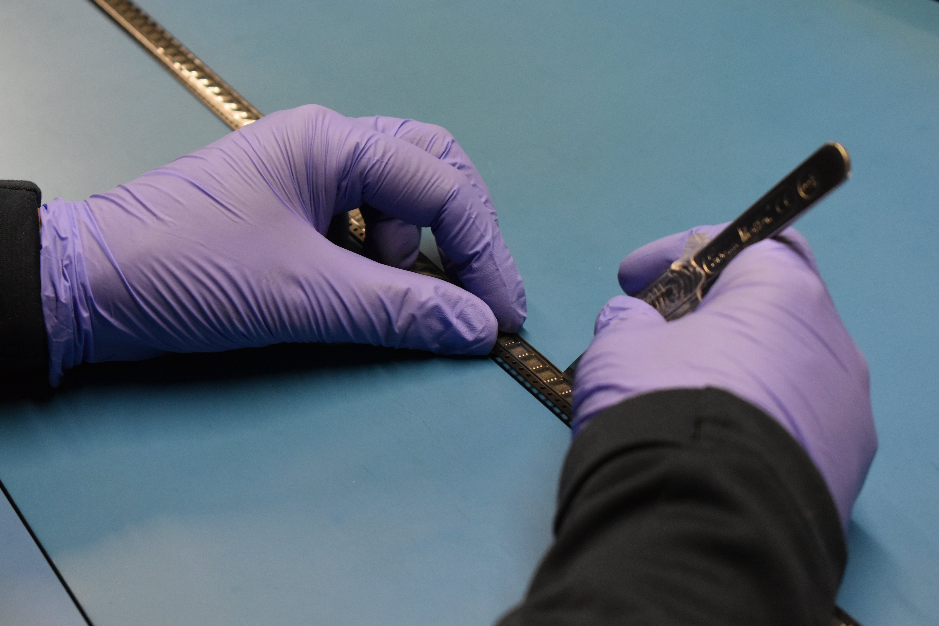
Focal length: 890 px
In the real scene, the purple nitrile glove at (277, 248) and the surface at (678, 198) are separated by 171 mm, point to point.
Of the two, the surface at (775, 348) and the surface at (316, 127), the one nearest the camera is the surface at (775, 348).
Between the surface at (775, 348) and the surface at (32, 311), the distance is 234 mm.
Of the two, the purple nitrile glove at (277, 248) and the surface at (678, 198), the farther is the surface at (678, 198).
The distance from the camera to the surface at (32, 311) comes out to 295 mm.
